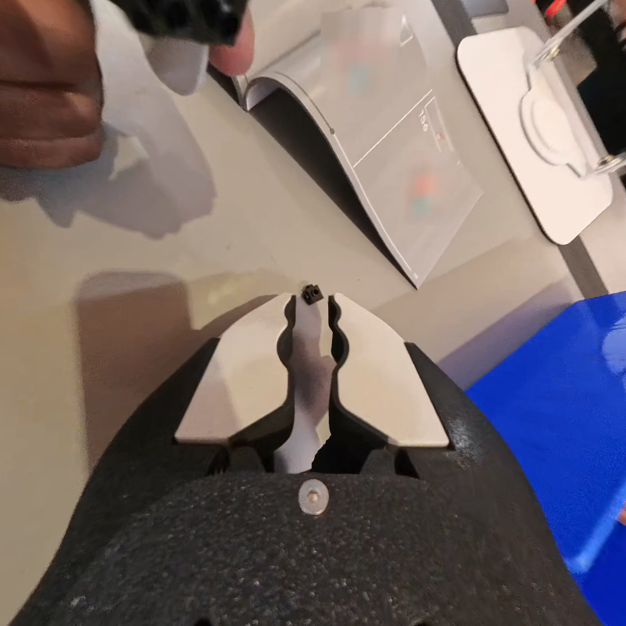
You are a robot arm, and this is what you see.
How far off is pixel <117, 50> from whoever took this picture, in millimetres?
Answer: 147 millimetres
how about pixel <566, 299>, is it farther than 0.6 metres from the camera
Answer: No
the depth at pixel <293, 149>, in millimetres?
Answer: 178 millimetres
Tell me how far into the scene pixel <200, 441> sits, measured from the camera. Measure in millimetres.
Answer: 63 millimetres
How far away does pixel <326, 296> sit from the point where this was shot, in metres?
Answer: 0.172 metres
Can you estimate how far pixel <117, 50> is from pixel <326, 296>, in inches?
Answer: 7.1 inches
